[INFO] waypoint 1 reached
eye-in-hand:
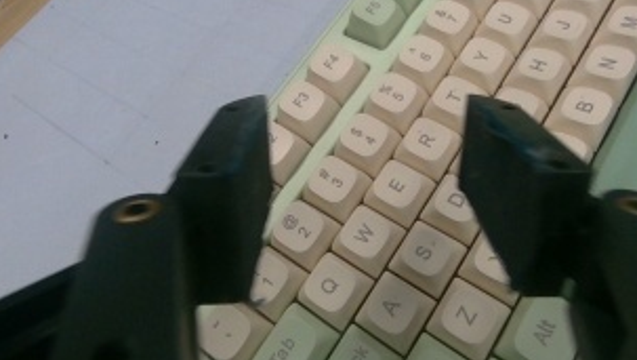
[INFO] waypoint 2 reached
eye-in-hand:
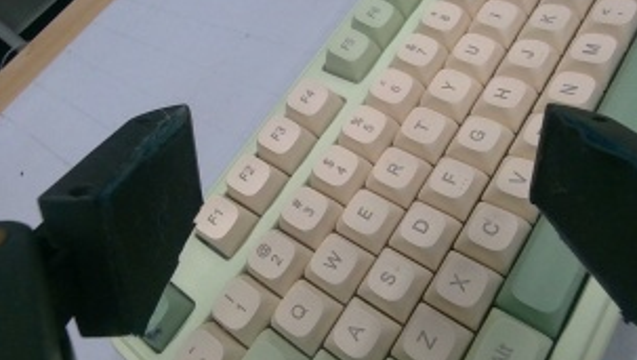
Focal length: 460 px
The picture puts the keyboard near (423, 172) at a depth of fifteen centimetres.
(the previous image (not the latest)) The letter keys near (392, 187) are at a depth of fifteen centimetres.
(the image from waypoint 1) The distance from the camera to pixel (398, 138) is sixteen centimetres.
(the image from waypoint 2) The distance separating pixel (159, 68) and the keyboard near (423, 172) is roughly twenty centimetres.
